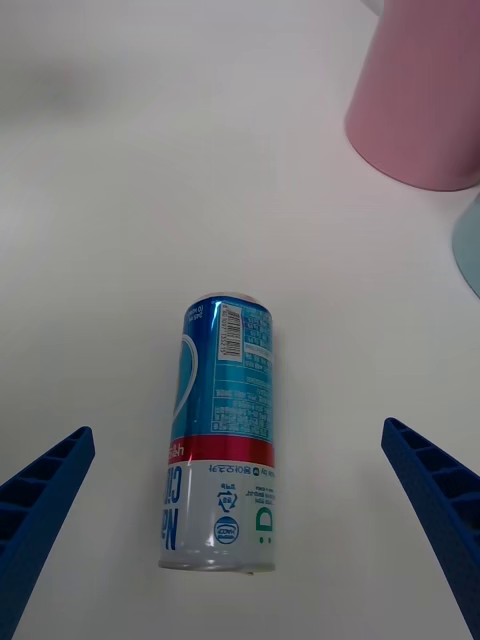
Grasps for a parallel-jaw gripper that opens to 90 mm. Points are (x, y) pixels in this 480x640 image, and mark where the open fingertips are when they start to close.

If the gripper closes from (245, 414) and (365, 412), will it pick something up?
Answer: No

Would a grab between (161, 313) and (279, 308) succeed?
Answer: No

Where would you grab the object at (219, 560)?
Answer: [[152, 423], [289, 428]]

